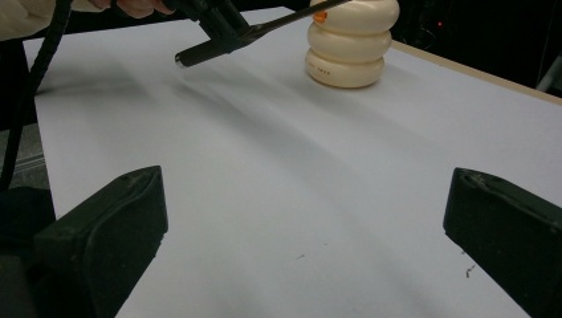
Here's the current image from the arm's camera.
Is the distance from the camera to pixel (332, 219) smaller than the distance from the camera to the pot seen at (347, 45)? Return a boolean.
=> true
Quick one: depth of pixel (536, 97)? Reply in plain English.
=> The z-distance from the camera to pixel (536, 97) is 379mm.
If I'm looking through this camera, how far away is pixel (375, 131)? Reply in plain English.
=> Pixel (375, 131) appears at a camera distance of 292mm.
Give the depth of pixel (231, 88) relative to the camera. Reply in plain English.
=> Seen from the camera, pixel (231, 88) lies at a depth of 356mm.
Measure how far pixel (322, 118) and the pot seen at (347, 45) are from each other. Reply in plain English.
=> A straight line from pixel (322, 118) to the pot seen at (347, 45) would be 90mm long.
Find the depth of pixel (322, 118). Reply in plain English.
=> The z-distance from the camera to pixel (322, 118) is 308mm.
